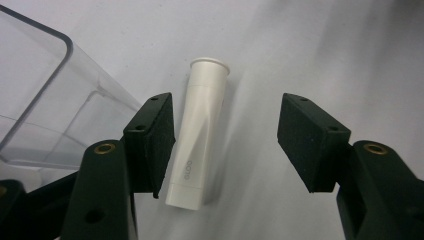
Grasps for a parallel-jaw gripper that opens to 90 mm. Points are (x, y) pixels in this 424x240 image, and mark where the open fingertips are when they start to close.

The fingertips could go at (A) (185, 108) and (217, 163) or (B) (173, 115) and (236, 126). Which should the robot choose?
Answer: B

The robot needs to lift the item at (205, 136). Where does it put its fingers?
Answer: [[169, 129], [233, 140]]

